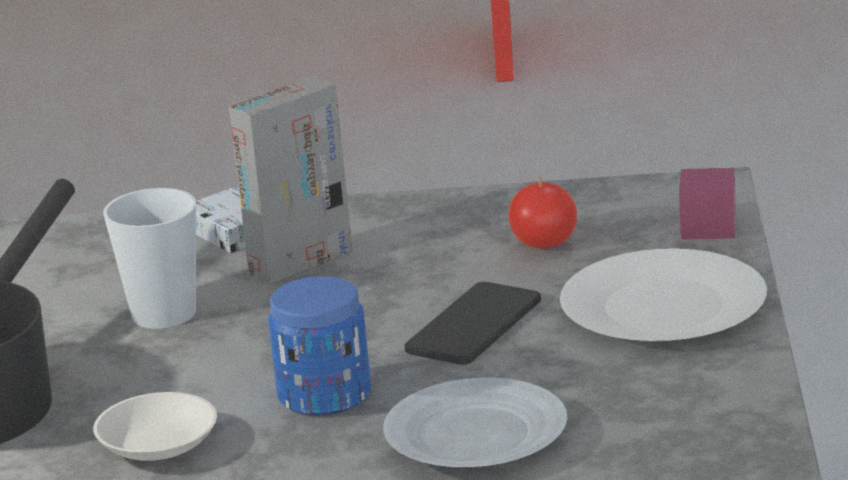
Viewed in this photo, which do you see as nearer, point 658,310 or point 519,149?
point 658,310

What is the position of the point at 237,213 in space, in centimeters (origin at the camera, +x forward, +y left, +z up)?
(294.7, 19.1, 2.7)

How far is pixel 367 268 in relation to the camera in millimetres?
2867

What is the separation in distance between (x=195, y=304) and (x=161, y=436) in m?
0.255

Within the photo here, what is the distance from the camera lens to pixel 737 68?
18.219ft

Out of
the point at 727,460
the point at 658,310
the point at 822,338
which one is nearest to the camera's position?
the point at 727,460

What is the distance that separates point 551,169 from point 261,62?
0.851 meters

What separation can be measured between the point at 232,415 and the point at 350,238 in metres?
0.346

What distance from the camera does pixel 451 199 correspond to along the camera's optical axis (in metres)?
3.002

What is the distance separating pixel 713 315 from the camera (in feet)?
8.869

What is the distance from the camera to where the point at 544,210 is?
2.838 metres

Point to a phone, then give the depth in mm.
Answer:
(472, 323), 2719 mm

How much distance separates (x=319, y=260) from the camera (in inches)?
113.44

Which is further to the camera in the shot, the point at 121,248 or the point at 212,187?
the point at 212,187

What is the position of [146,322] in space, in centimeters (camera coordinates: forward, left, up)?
(278.2, 26.9, -8.0)

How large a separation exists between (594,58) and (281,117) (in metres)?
2.912

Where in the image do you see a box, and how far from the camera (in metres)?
(291,179), 2.828 metres

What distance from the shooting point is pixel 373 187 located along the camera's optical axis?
5179mm

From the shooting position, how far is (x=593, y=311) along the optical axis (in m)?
2.719
